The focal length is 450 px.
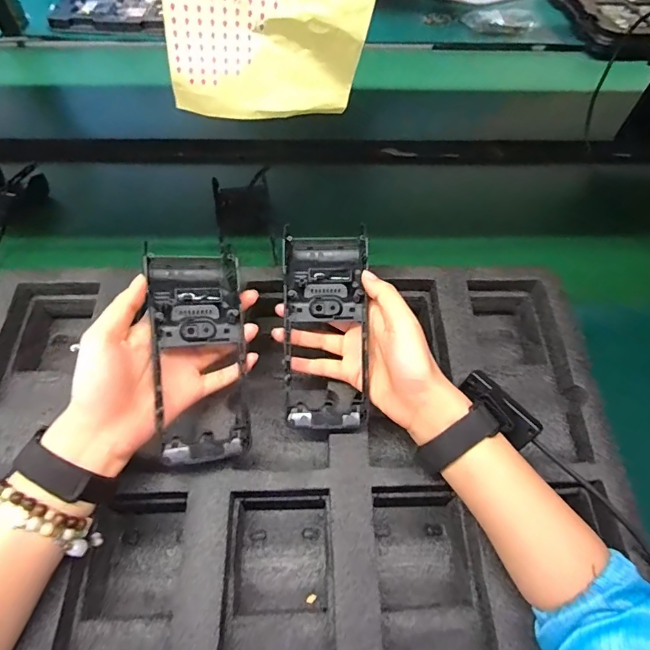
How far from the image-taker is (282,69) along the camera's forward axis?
0.991 ft

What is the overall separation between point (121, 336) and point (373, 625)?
280 millimetres

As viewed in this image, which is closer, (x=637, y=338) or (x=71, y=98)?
(x=637, y=338)

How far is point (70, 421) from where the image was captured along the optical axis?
12.21 inches

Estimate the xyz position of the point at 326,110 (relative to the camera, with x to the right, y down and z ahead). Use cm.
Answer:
(0.1, -16.1, 33.5)

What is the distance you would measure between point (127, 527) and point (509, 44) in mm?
1059

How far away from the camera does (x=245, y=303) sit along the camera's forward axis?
0.387m

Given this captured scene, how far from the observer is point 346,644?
314mm

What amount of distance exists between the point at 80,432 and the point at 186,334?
10.0 cm

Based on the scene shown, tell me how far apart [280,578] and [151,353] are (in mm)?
227

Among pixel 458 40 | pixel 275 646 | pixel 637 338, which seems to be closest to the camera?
pixel 275 646

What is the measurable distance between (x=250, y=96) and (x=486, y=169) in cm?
55.7

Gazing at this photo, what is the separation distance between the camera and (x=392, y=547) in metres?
0.406

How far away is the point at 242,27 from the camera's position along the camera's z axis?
27.7 centimetres

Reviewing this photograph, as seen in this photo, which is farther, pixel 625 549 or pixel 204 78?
pixel 625 549

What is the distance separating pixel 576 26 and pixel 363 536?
3.524 feet

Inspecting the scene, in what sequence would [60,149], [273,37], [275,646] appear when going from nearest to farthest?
[273,37] → [275,646] → [60,149]

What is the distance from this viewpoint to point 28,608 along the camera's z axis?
30.3cm

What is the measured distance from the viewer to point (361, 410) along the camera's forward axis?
1.251 feet

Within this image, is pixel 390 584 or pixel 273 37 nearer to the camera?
pixel 273 37

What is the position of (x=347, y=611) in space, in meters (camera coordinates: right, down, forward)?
(0.016, 0.209, 0.325)

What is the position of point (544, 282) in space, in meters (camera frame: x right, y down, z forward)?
(0.232, -0.045, 0.471)

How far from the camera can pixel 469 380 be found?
1.251 ft
